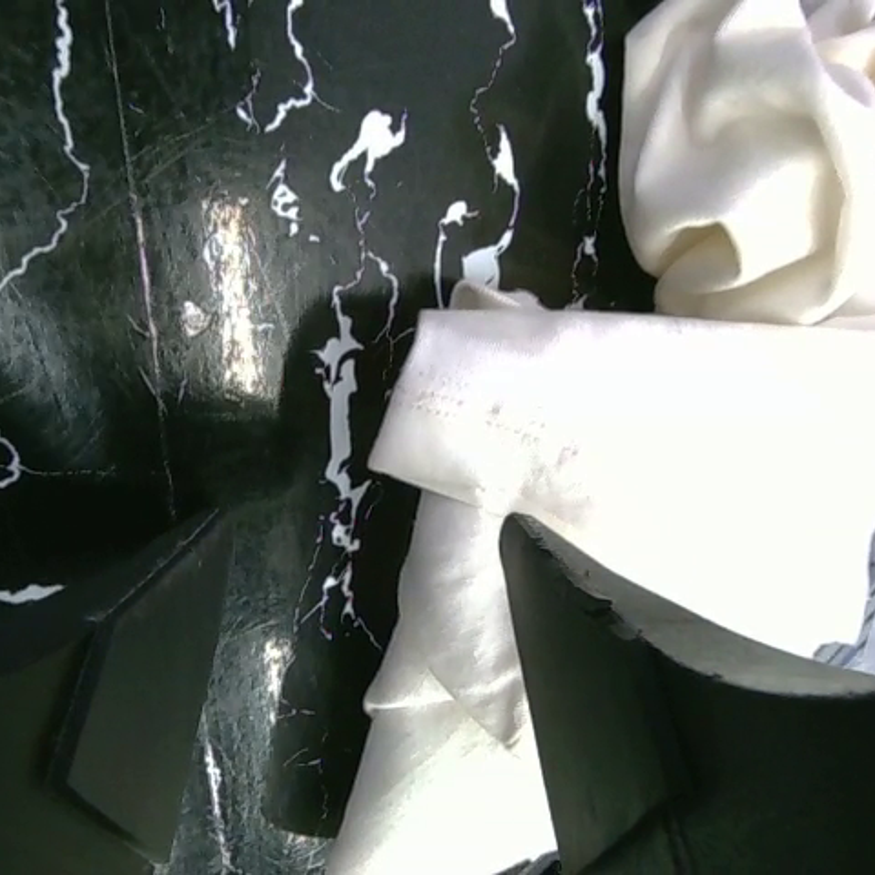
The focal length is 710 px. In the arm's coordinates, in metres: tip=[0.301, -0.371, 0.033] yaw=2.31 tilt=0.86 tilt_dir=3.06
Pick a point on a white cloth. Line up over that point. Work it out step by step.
White cloth: pixel (722, 460)
Where the gripper would land: (301, 503)
Gap right in the picture ~ 0.081 m
Gap up in the picture ~ 0.009 m
Picture right, in the arm's axes = (cos(yaw), sin(yaw)) = (cos(2.31), sin(2.31)) = (-0.674, 0.739)
Picture up, in the arm's axes = (-sin(yaw), cos(yaw)) = (-0.739, -0.674)
Move = gap right * picture right + gap up * picture up = 0.081 * (-0.674, 0.739) + 0.009 * (-0.739, -0.674) = (-0.061, 0.054) m
Goal = tip + move = (0.301, -0.371) + (-0.061, 0.054) = (0.240, -0.317) m
Distance to move = sqrt((-0.061)**2 + 0.054**2) = 0.081 m
Already lined up (within 0.02 m)? 0.081 >= 0.02, so no
